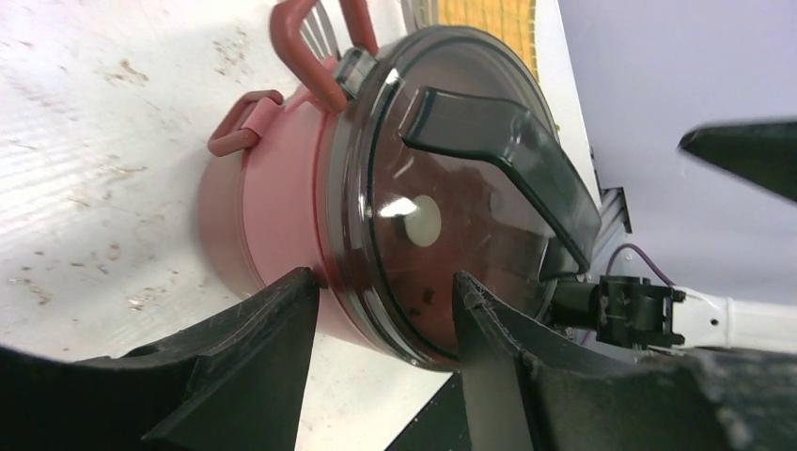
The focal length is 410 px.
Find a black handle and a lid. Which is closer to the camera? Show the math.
Black handle: at (461, 126), depth: about 12.8 cm
Lid: at (438, 197), depth: about 15.1 cm
Comparison: 12.8 < 15.1
Answer: black handle
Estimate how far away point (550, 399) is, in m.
0.051
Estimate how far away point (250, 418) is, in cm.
8.4
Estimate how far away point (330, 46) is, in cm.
32.8
